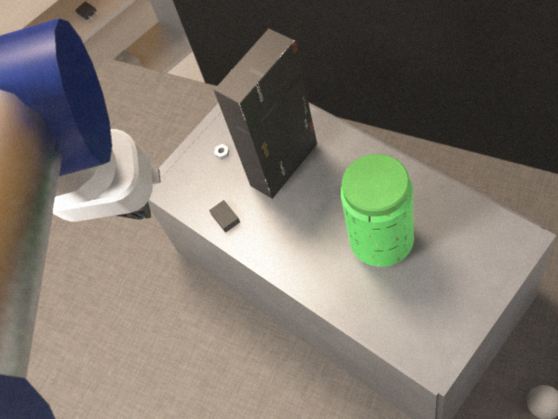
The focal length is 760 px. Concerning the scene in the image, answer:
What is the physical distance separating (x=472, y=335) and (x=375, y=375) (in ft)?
0.46

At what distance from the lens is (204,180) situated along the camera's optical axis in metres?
0.96

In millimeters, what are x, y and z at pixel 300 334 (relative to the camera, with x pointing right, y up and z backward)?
(28, -165, -998)

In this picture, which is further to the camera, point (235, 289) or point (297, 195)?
point (235, 289)

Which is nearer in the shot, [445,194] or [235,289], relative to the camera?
[445,194]

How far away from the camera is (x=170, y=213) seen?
0.95m

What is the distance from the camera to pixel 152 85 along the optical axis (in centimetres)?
128.7

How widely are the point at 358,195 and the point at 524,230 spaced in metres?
0.22

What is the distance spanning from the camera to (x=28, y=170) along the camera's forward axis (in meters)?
0.35

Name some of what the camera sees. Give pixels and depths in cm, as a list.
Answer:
- box (268, 112): 82.1 cm
- jar (378, 209): 75.3 cm
- block (224, 216): 91.9 cm
- ball (545, 401): 89.7 cm

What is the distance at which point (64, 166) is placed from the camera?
420 mm

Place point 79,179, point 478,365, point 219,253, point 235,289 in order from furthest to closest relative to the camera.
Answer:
1. point 235,289
2. point 219,253
3. point 478,365
4. point 79,179

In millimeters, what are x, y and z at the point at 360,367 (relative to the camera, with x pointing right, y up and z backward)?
(98, -189, -913)

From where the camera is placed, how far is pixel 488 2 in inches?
46.09

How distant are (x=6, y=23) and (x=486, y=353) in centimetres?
208.7

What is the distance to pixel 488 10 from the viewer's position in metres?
1.19

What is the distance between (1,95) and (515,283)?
2.009 feet

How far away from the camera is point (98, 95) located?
0.46 meters
